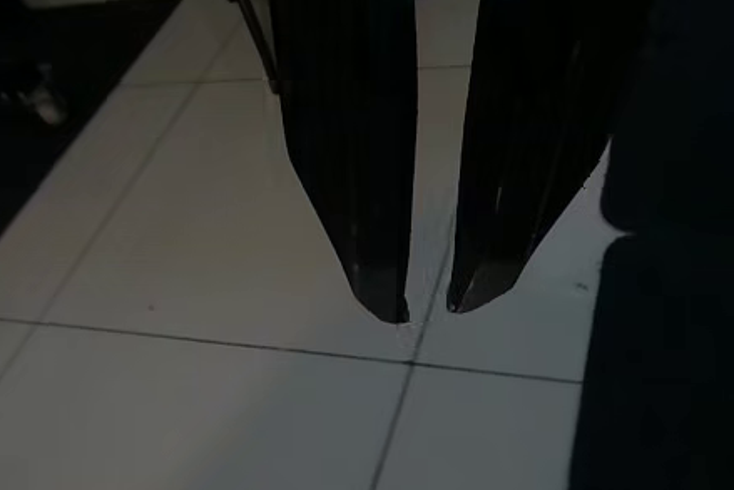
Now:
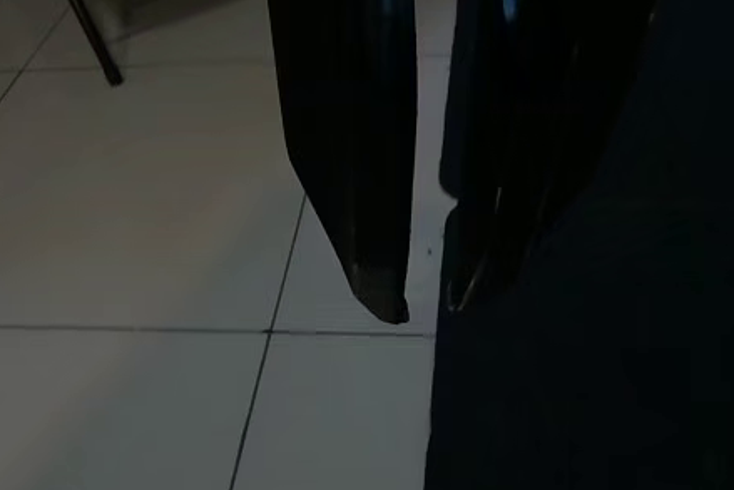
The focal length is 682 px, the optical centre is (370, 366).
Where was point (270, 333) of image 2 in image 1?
[412, 365]
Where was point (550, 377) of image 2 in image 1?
[709, 445]
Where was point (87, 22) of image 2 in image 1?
[260, 37]
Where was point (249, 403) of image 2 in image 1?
[387, 435]
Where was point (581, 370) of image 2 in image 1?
out of view
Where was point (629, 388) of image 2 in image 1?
out of view
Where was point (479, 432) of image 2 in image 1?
out of view
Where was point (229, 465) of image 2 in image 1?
out of view
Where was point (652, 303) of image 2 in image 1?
out of view
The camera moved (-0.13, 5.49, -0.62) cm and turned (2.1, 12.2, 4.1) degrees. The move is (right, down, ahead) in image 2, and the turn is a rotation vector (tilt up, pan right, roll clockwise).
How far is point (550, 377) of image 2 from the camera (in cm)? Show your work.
Same point in image 1: (709, 445)
Lens distortion: small
Without the rotation = (709, 445) rotated by (-2.1, -12.2, -4.1) degrees = (549, 446)
Shift in y = 446 - 377 = 69 px
Pixels from centre = 446 - 366 = 80 px
Depth = (focal length * move down - pixels from centre * move ahead) / shift = (682 * 5.49 - 80 * (-0.62)) / 69 = (3744.18 - (-49.6)) / 69 = 3793.78 / 69 = 55.0 cm
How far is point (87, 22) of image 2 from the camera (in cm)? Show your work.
Same point in image 1: (260, 37)
Lens distortion: small
Without the rotation = (260, 37) rotated by (-2.1, -12.2, -4.1) degrees = (83, 62)
Shift in y = 62 - 22 = 40 px
Pixels from centre = 62 - 366 = -304 px
Depth = (focal length * move down - pixels from centre * move ahead) / shift = (682 * 5.49 - (-304) * (-0.62)) / 40 = (3744.18 - 188.48) / 40 = 3555.7 / 40 = 88.9 cm
